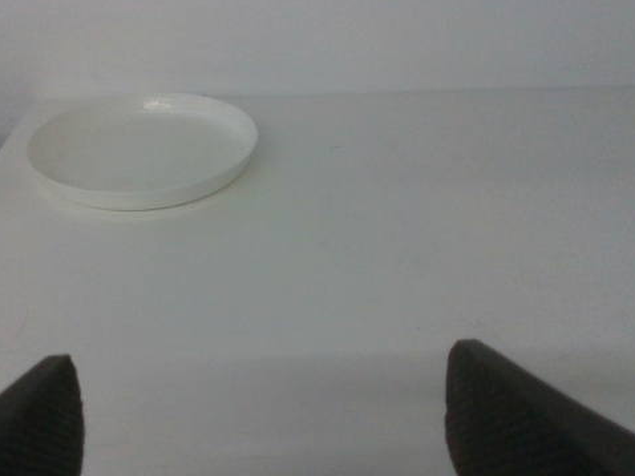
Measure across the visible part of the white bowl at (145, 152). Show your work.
True span ≈ 18.1 cm
Edge pixels: (31, 163), (255, 142)
Apparent span = √((255 - 31)² + (163 - 142)²) = 225 px
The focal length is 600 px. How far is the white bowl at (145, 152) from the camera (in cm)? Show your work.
Distance = focal length · true span / apparent span = 600 · 18.1 / 225 = 48.3 cm
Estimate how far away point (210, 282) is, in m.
0.369
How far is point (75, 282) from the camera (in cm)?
37.2
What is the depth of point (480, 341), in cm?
31.9
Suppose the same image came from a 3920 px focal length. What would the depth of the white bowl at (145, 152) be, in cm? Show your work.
Distance = focal length · true span / apparent span = 3920 · 18.1 / 225 = 315.3 cm
